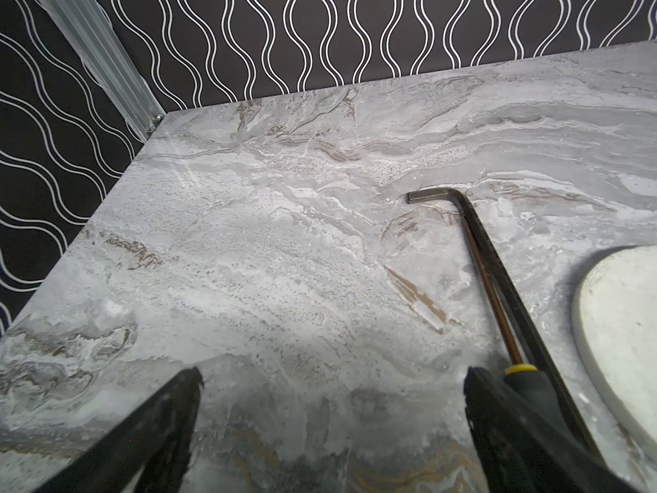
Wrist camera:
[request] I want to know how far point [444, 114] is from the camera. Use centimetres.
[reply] Around 27.9 cm.
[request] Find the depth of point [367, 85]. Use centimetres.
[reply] Around 34.3 cm.
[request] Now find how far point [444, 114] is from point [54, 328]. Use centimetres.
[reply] About 37.1 cm apart.
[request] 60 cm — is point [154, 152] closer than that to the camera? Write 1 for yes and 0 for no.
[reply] 1
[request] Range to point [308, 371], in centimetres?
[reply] I'd estimate 15.6 cm.
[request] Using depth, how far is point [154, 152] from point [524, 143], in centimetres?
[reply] I'd say 39.1 cm.
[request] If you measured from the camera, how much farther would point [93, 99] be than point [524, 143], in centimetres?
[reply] I'd say 12.3 cm.
